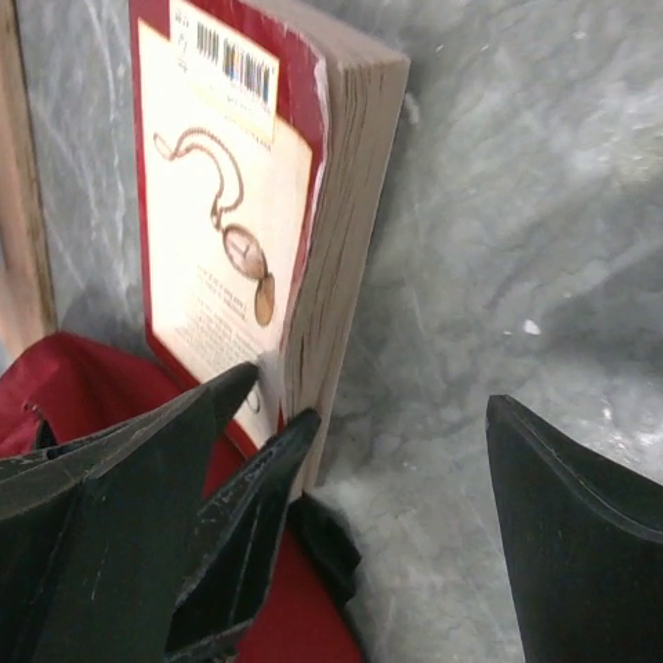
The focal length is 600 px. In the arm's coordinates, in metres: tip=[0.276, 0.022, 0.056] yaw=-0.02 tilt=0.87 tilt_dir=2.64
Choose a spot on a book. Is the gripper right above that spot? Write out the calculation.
Book: at (268, 90)
Spot straight below the gripper: (470, 336)
Gap right in the image ~ -0.058 m
Gap up in the image ~ 0.066 m
Image right, in the arm's axes = (cos(yaw), sin(yaw)) = (cos(-0.02), sin(-0.02)) = (1.000, -0.020)
Image up, in the arm's axes = (-sin(yaw), cos(yaw)) = (0.020, 1.000)
Move = gap right * image right + gap up * image up = -0.058 * (1.000, -0.020) + 0.066 * (0.020, 1.000) = (-0.057, 0.067) m
Target = tip + move = (0.276, 0.022) + (-0.057, 0.067) = (0.219, 0.089) m
Distance to move = sqrt((-0.057)**2 + 0.067**2) = 0.088 m
Lined up (within 0.02 m)? 0.088 >= 0.02, so no
